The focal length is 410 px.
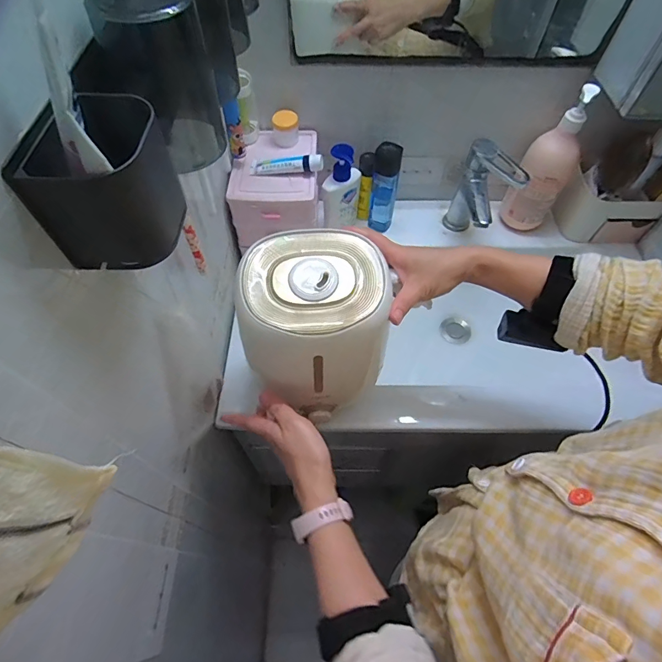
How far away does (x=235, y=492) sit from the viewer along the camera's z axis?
1.168 meters

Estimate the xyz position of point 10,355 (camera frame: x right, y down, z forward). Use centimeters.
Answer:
(-16.2, 1.2, 20.5)

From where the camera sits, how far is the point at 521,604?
27.2cm

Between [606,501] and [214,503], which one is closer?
[606,501]

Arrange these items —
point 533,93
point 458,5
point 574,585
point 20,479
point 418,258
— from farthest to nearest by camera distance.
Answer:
point 458,5, point 533,93, point 418,258, point 574,585, point 20,479

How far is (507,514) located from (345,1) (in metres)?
0.891

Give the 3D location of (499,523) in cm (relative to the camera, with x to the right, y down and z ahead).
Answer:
(14.2, 16.2, 35.9)

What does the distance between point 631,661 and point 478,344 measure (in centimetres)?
60.5

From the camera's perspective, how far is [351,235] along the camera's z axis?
1.437ft

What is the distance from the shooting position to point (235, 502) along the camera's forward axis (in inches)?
46.04

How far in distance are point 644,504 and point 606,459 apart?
45mm

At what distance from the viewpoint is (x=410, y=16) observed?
0.794m

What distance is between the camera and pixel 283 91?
0.616 m

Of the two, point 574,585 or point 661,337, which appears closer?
point 574,585

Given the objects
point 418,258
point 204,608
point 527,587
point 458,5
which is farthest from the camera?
point 204,608

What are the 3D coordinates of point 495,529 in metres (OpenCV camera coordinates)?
(0.139, 0.166, 0.358)

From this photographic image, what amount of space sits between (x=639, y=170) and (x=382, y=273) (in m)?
0.508

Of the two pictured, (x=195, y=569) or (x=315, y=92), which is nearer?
(x=315, y=92)

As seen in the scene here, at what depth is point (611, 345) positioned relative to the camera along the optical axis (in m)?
0.395

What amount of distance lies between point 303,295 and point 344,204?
360 millimetres

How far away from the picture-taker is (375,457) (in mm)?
777

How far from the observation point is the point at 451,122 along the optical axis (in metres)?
0.674

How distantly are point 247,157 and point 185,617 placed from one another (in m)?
1.138
